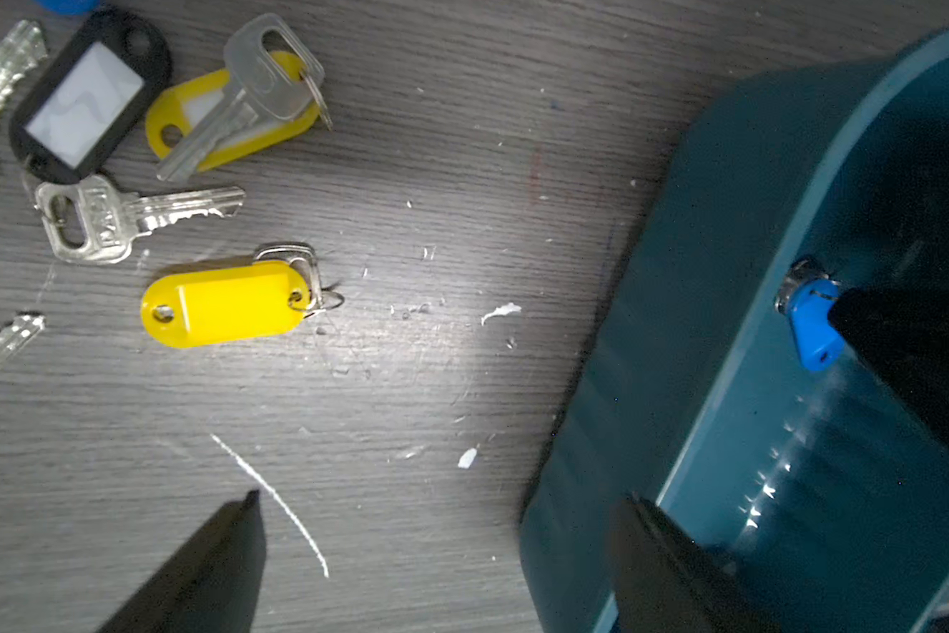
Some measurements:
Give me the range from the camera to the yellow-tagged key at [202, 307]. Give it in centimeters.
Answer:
14.6 centimeters
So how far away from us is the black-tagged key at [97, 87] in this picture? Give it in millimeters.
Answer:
125 millimeters
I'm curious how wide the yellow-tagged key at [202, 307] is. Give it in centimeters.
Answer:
2.1 centimeters
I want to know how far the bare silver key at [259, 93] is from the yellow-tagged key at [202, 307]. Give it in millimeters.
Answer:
62 millimeters
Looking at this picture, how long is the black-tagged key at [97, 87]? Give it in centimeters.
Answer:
4.8 centimeters
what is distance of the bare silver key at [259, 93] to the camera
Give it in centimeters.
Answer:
13.3 centimeters
